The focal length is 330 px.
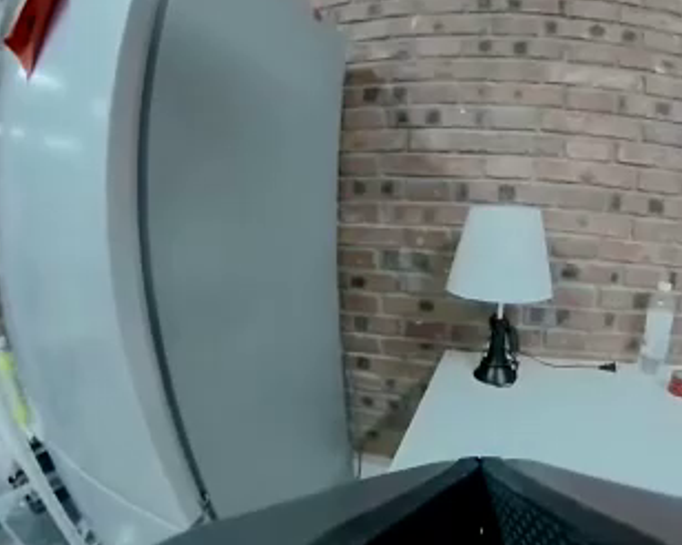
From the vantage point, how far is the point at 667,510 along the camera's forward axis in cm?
3.6

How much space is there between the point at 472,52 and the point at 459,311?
2.074 ft

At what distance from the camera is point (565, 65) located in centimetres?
57.4

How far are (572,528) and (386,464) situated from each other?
3.527 feet

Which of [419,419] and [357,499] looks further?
[419,419]

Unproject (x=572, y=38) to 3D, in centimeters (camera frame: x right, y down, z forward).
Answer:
(47.1, -56.1, 55.5)

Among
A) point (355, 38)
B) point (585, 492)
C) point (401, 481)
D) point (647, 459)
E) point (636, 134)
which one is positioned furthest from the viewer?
point (355, 38)

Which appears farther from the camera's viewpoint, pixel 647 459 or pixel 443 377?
pixel 443 377

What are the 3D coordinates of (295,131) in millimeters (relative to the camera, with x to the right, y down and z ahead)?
(-94, -259, 636)

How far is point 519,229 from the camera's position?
1.749 feet

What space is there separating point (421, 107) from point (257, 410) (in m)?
0.728

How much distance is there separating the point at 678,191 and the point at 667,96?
23.3 cm

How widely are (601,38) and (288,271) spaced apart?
0.858 m

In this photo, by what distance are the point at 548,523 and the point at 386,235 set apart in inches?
31.55

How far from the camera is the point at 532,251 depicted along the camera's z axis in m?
0.528

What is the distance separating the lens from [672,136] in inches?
18.78

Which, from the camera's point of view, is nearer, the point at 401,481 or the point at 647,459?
the point at 401,481

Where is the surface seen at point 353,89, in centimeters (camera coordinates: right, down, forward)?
(0.7, -46.0, 82.1)

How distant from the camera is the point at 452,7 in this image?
2.210 feet

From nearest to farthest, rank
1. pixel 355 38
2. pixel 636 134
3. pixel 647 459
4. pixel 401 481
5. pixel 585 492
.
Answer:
pixel 585 492
pixel 401 481
pixel 647 459
pixel 636 134
pixel 355 38

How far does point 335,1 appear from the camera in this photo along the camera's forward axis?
2.656 ft

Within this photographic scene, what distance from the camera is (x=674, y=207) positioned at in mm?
497

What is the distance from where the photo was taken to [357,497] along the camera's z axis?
2.92 inches
